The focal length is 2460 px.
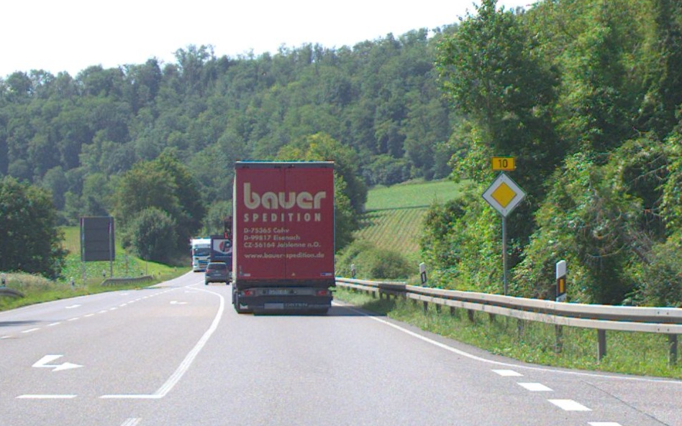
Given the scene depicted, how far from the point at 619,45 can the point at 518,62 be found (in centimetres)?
295

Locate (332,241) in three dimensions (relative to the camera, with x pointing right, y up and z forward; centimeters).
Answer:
(-22, -72, 6266)

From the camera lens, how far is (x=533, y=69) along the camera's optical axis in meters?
67.8

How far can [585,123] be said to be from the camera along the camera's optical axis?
227 ft

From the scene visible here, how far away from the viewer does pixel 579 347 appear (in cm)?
3203

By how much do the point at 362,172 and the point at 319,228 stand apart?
5.98 feet

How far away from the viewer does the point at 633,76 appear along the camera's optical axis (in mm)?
66849

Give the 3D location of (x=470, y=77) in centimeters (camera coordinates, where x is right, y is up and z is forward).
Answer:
(366, 379, 6937)

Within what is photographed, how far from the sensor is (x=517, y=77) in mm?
68501

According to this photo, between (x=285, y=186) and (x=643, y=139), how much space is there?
406 inches

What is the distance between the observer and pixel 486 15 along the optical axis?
225ft

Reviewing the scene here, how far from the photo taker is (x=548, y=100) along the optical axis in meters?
68.8

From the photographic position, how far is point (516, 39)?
68.2 m

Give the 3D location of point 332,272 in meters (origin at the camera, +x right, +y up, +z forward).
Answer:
(-0.22, -1.50, 62.41)

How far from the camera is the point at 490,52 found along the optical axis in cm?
6768
